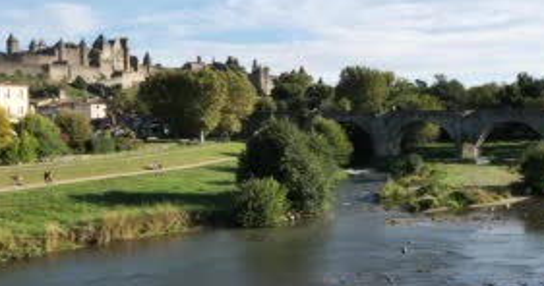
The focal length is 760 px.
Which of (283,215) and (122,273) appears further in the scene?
(283,215)

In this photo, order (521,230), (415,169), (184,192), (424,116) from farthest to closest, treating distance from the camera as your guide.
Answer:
(424,116) → (415,169) → (184,192) → (521,230)

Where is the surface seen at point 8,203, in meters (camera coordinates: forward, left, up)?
(35.20, 11.78, -2.75)

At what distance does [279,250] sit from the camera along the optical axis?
1206 inches

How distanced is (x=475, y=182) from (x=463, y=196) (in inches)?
299

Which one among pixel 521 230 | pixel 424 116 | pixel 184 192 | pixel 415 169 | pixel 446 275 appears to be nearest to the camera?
pixel 446 275

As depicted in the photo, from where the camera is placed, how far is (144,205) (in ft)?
122

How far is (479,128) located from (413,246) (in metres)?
40.2

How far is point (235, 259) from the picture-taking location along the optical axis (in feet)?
95.4

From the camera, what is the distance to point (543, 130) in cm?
6323

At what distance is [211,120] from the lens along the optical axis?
76.5 m

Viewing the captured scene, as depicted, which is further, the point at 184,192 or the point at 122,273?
the point at 184,192

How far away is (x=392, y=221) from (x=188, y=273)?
1431 centimetres

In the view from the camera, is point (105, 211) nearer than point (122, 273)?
No

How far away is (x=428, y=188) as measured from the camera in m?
46.4

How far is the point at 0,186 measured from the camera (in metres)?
40.3

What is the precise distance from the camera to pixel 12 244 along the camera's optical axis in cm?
3001

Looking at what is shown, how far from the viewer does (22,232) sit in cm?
3109

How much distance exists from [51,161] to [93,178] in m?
13.2

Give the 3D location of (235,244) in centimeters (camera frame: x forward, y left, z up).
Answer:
(3202, 151, -425)

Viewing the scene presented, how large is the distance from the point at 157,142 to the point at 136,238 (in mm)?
45579

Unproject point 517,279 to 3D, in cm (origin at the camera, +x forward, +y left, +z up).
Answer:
(2530, -832, -462)

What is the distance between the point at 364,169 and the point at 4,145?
2961cm
